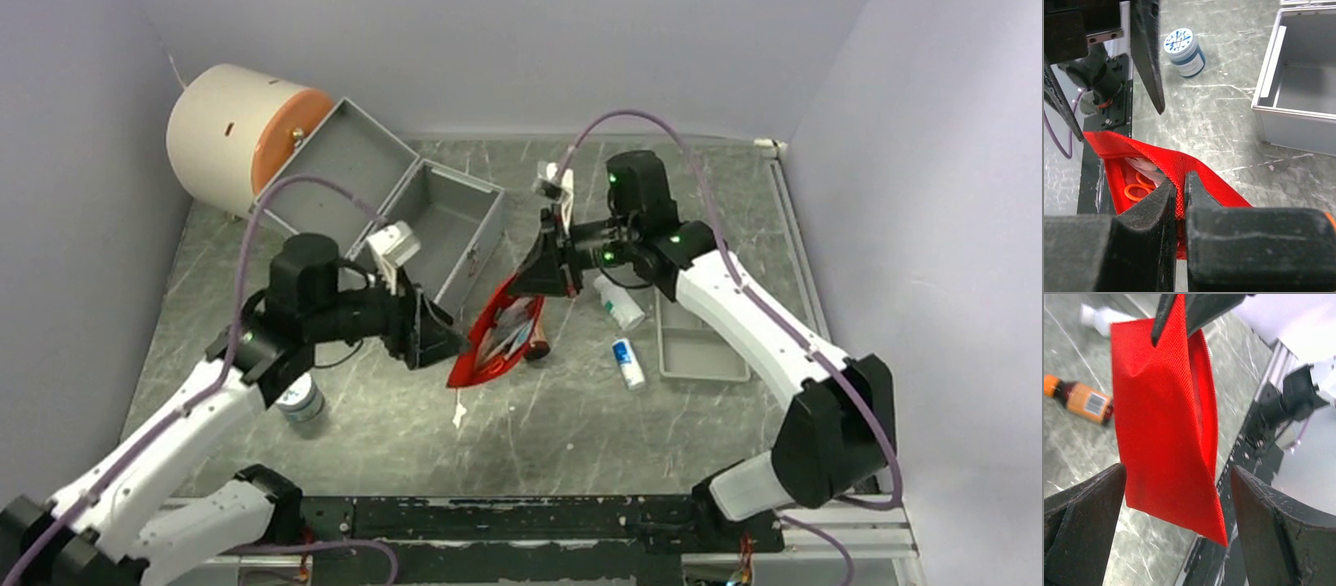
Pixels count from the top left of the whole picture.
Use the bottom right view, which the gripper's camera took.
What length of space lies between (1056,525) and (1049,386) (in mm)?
307

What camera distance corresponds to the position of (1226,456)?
468 mm

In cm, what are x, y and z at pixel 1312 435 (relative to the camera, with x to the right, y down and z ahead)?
(32.8, -1.2, 63.7)

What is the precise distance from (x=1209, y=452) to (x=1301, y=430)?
0.495 metres

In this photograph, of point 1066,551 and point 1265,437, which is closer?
point 1066,551

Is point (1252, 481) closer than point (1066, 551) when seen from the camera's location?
No

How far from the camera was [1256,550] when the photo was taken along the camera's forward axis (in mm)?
79

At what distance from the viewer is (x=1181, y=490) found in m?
0.187

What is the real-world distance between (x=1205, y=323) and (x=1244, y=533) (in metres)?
0.142

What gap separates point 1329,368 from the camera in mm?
407

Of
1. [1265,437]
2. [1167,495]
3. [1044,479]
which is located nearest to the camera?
[1167,495]

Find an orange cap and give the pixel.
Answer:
(1049,385)

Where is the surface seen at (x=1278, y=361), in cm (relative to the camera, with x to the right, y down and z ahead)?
(25.3, -22.3, 67.6)

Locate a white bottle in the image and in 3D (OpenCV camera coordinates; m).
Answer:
(1097, 319), at (-0.152, -0.197, 0.386)

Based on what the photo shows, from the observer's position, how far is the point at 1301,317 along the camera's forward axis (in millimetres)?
639

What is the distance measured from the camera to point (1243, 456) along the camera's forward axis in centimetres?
48.8

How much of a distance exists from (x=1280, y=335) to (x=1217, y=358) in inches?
11.04

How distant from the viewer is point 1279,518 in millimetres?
72

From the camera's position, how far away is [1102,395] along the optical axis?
0.336 m
